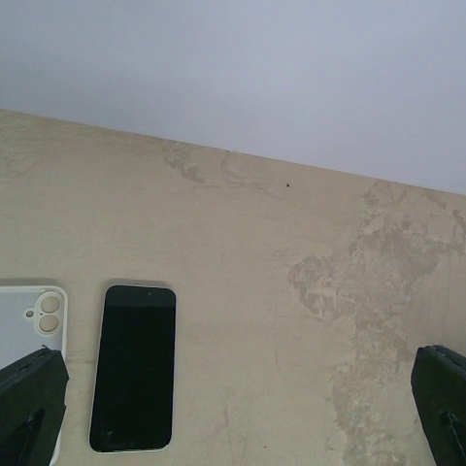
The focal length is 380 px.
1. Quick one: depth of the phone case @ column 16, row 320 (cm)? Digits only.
33.6
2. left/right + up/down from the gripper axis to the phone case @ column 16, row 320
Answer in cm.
left by 19.6 and down by 14.3
